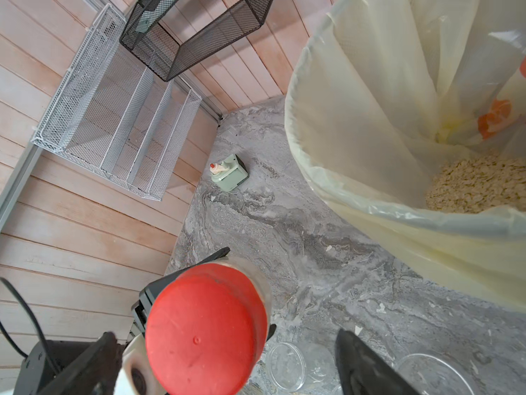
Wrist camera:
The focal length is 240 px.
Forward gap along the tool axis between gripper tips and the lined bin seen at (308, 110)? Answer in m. I'd say 0.189 m.
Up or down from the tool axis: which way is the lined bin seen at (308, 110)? Move up.
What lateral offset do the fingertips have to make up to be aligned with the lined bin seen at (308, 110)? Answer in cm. Close to 7.5 cm right.
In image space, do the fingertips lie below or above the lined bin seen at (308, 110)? The fingertips appear below the lined bin seen at (308, 110) in the photo.
